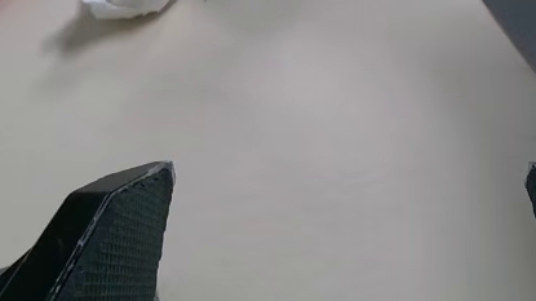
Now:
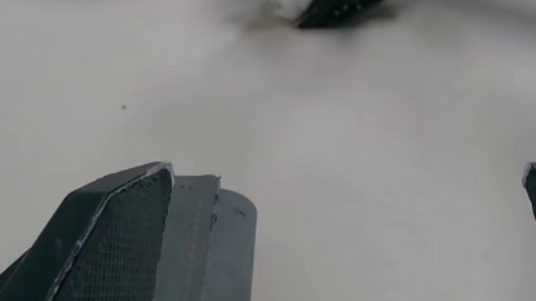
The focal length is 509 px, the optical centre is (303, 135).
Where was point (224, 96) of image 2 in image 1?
[75, 139]
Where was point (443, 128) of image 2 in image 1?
[318, 97]
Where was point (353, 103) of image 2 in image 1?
[218, 102]
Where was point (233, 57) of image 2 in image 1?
[73, 91]
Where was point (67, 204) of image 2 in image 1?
on the gripper
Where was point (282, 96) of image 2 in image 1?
[140, 118]
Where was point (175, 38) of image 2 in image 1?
out of view
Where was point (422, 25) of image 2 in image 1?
out of view
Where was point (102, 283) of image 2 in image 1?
on the gripper
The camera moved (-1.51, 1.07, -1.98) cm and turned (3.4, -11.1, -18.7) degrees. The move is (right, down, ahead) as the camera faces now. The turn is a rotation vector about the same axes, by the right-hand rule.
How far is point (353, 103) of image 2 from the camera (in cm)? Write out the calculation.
Same point in image 1: (218, 102)
Lens distortion: small
With the camera's turn undone = (218, 102) rotated by (-3.4, 11.1, 18.7) degrees = (326, 123)
Shift in x = 326 − 353 = -27 px
Pixels from centre = 326 − 303 = 23 px
Depth = (focal length × move right − pixels from centre × move ahead) / shift = (509 × (-1.51) − 23 × (-1.98)) / (-27) = (-768.59 − (-45.54)) / (-27) = -723.05 / (-27) = 26.8 cm
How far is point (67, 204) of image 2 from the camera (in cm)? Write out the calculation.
Same point in image 1: it moves with the camera, so can't triangulate
Depth ≈ 7.4 cm
